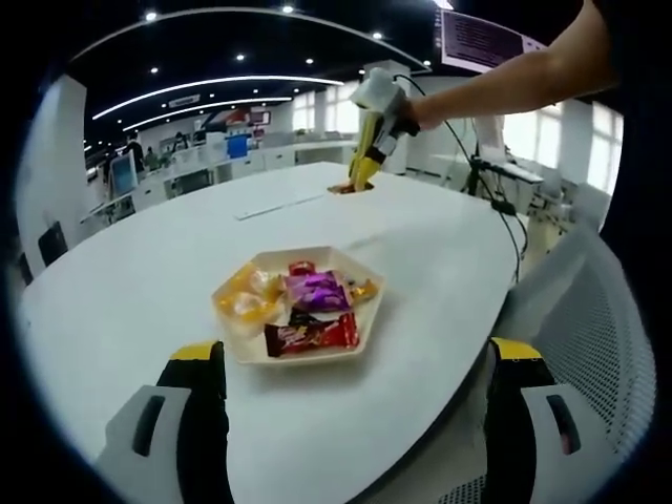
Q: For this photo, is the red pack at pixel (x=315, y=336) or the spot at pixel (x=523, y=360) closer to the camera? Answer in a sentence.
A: The nearer one is the spot at pixel (x=523, y=360).
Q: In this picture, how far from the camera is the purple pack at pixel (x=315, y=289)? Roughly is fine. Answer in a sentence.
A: Its depth is about 270 mm.
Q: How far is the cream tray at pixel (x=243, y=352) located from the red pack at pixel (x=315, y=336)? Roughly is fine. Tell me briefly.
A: About 79 mm apart.
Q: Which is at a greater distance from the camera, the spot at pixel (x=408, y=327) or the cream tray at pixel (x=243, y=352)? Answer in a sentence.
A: The spot at pixel (x=408, y=327) is the more distant one.
